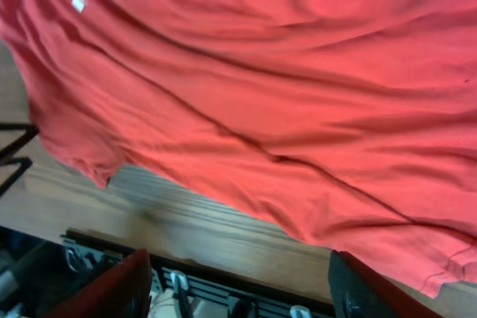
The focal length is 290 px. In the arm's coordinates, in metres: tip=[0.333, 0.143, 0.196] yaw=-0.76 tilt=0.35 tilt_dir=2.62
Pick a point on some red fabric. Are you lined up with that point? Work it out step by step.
Red fabric: pixel (330, 111)
Where the gripper would land: (322, 93)
Gap right in the picture: about 0.010 m
Gap up in the picture: about -0.016 m
Picture right, in the arm's axes = (cos(yaw), sin(yaw)) = (cos(-0.76), sin(-0.76)) = (0.725, -0.689)
Picture up, in the arm's axes = (-sin(yaw), cos(yaw)) = (0.689, 0.725)
Move = gap right * picture right + gap up * picture up = 0.010 * (0.725, -0.689) + (-0.016) * (0.689, 0.725) = (-0.004, -0.018) m
New position = tip + move = (0.333, 0.143) + (-0.004, -0.018) = (0.329, 0.125) m
Distance to move = sqrt((-0.004)^2 + (-0.018)^2) = 0.018 m
Lined up (within 0.02 m)? 0.018 < 0.02, so yes
